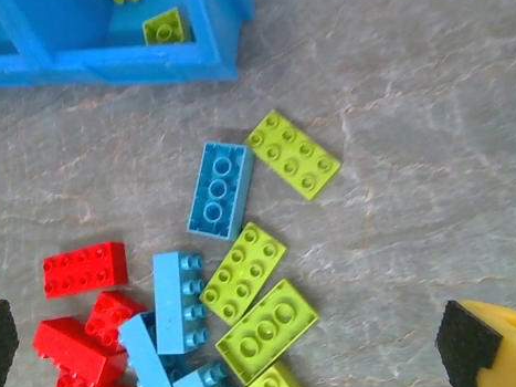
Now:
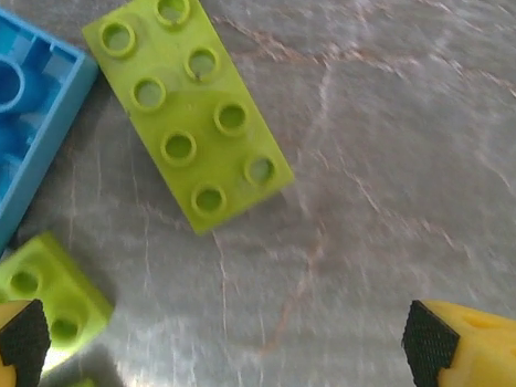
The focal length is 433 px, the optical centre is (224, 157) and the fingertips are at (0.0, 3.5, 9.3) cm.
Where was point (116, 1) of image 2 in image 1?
[253, 129]
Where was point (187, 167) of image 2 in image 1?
[294, 172]
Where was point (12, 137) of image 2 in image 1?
[231, 185]
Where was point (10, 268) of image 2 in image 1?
[243, 234]
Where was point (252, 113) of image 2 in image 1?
[313, 145]
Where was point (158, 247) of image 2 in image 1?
[298, 216]
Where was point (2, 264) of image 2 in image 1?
[240, 234]
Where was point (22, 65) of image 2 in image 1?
[228, 157]
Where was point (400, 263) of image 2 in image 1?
[413, 187]
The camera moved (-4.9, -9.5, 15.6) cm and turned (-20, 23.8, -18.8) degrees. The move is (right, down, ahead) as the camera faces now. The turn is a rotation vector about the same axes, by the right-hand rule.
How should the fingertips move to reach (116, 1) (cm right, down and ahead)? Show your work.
Same point in image 1: (253, 129)
Lens distortion: small
With the camera's turn undone = (253, 129) rotated by (20, -23.8, 18.8) degrees = (99, -59)
Shift in y = -59 - 1 = -60 px
Pixels from centre = -59 - 157 = -216 px
Depth = (focal length * move down - pixels from centre * move ahead) / shift = (433 * (-9.5) - (-216) * 15.6) / (-60) = (-4113.5 - (-3369.6)) / (-60) = -743.9 / (-60) = 12.4 cm
Right of the camera = (x - centre x) * depth / focal length = (116 - 224) * 12.4 / 433 = -3.1 cm
Down from the camera = (y - centre y) * depth / focal length = (1 - 157) * 12.4 / 433 = -4.5 cm
From the fingertips = (right, down, depth) - fingertips = (-3.1, -4.5, 12.4) - (0.0, 3.5, 9.3) = (-3.1, -8.0, 3.1) cm
Between the fingers? no
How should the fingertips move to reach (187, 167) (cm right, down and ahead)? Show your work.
Same point in image 1: (294, 172)
Lens distortion: small
With the camera's turn undone = (294, 172) rotated by (20, -23.8, 18.8) degrees = (129, 8)
Shift in y = 8 - 167 = -159 px
Pixels from centre = 8 - 157 = -149 px
Depth = (focal length * move down - pixels from centre * move ahead) / shift = (433 * (-9.5) - (-149) * 15.6) / (-159) = (-4113.5 - (-2324.4)) / (-159) = -1789.1 / (-159) = 11.3 cm
Right of the camera = (x - centre x) * depth / focal length = (187 - 224) * 11.3 / 433 = -1.0 cm
Down from the camera = (y - centre y) * depth / focal length = (167 - 157) * 11.3 / 433 = 0.3 cm
From the fingertips = (right, down, depth) - fingertips = (-1.0, 0.3, 11.3) - (0.0, 3.5, 9.3) = (-1.0, -3.2, 2.0) cm
Between the fingers? no
